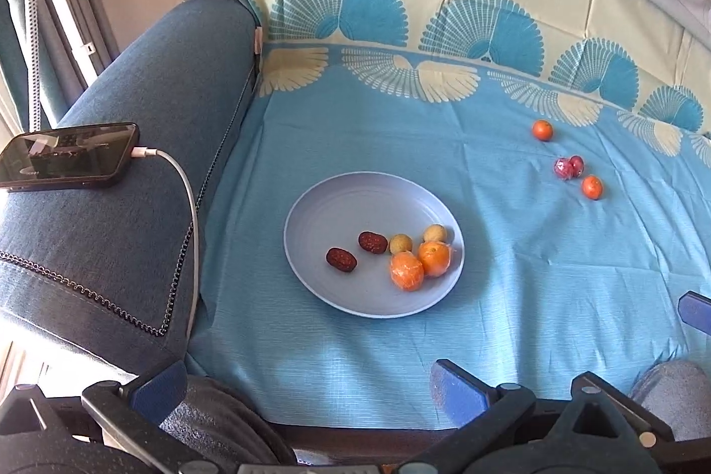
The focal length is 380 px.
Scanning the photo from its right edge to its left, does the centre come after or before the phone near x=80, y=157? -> before
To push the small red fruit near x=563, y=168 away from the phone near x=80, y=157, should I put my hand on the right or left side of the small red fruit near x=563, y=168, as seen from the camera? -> left
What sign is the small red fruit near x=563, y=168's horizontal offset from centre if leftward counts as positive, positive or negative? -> negative
